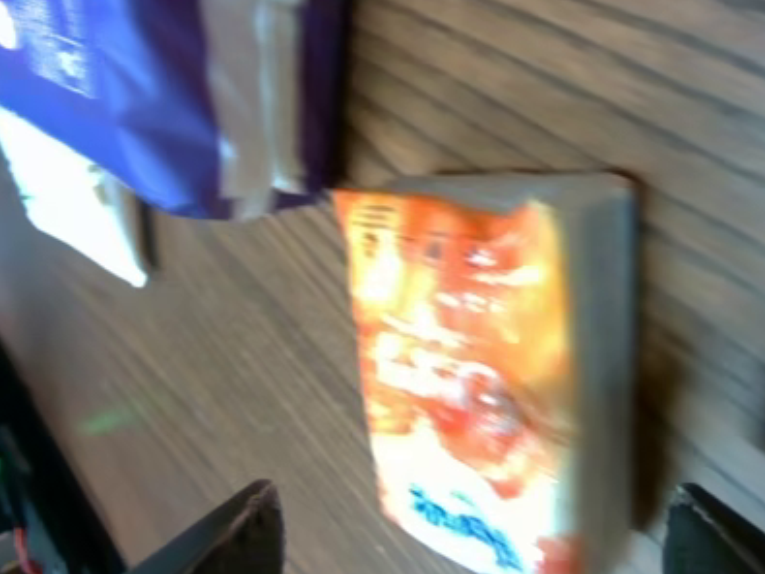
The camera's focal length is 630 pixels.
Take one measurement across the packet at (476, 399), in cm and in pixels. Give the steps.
True span ≈ 5.1 cm
Edge pixels: (364, 402), (630, 397)
Span in the image = sqrt((630 - 364)^2 + (402 - 397)^2) = 266 px
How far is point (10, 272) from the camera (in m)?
0.424
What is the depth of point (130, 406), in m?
0.318
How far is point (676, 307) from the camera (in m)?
0.107
